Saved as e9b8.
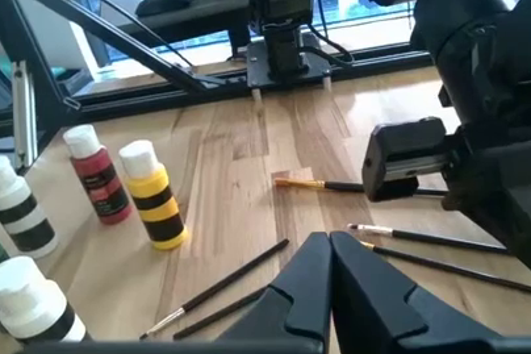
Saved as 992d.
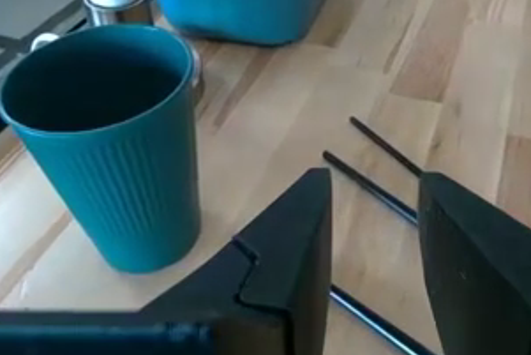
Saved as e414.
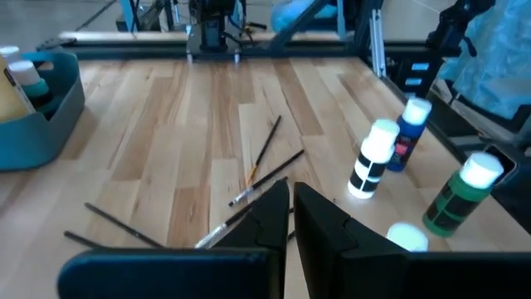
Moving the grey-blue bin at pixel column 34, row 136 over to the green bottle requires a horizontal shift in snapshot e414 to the right.
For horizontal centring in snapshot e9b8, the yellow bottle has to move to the right.
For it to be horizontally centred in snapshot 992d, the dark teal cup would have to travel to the right.
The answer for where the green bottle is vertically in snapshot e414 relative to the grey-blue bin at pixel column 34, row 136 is down.
